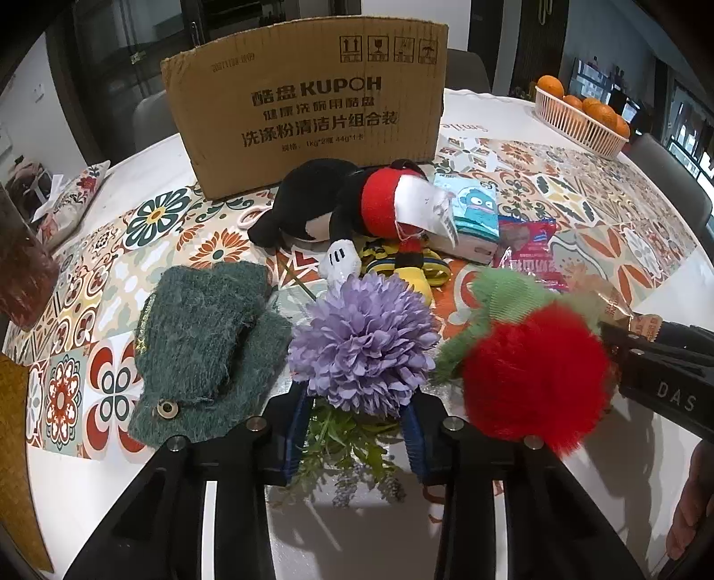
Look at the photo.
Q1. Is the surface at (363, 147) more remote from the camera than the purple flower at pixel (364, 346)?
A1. yes

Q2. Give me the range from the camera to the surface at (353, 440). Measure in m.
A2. 0.118 metres

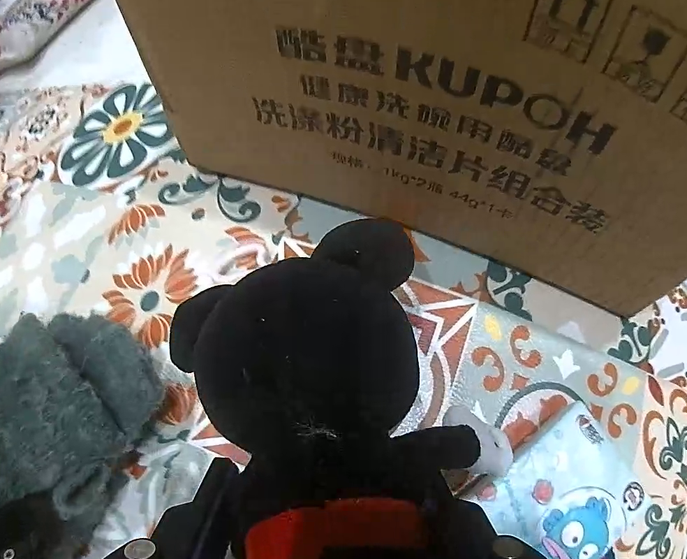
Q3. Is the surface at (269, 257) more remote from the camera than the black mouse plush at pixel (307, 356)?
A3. yes

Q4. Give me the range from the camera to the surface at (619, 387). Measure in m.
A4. 0.159 metres

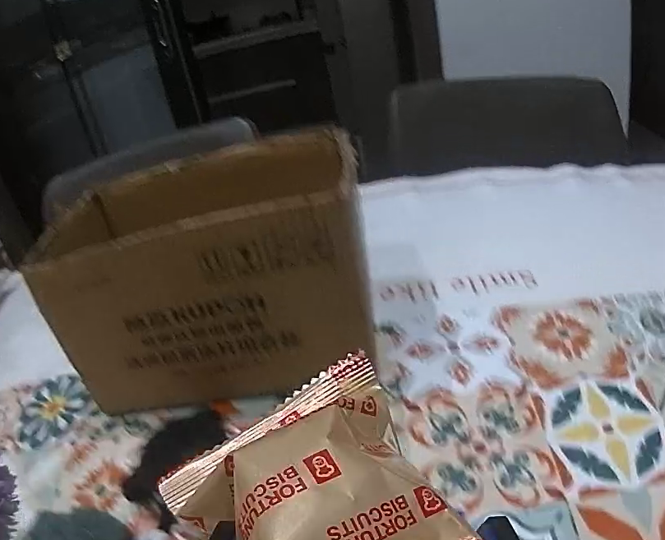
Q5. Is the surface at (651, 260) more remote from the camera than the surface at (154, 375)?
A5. yes

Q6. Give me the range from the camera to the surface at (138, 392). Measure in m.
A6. 0.364 metres

